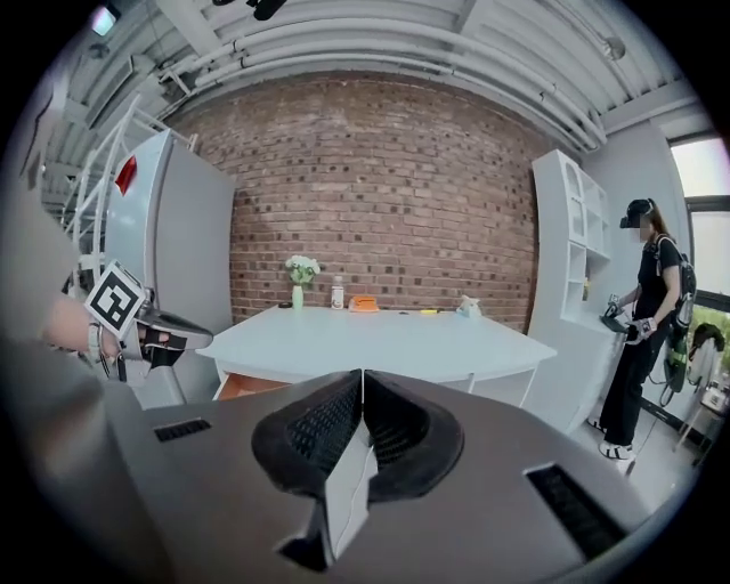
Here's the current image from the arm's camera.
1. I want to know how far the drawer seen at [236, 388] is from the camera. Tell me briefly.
The distance from the camera to the drawer seen at [236, 388] is 49.2 centimeters.
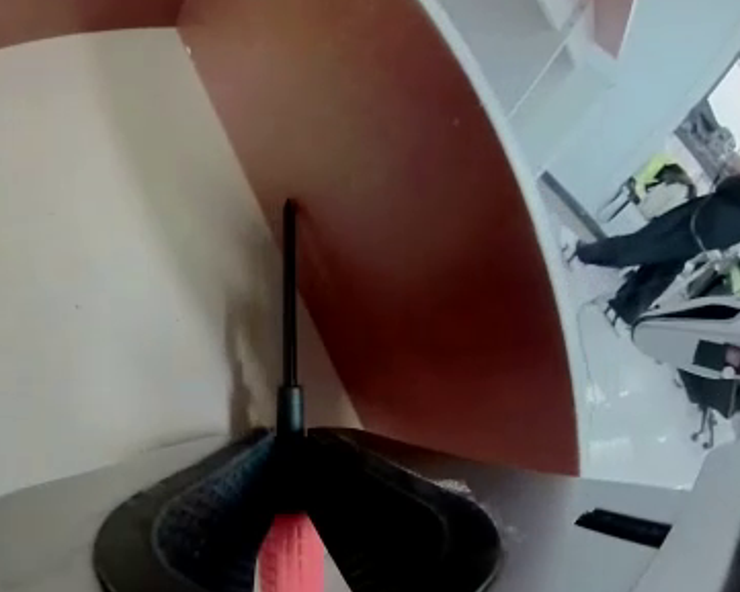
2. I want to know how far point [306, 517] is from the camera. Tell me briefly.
The distance from the camera to point [306, 517] is 10.0 centimeters.
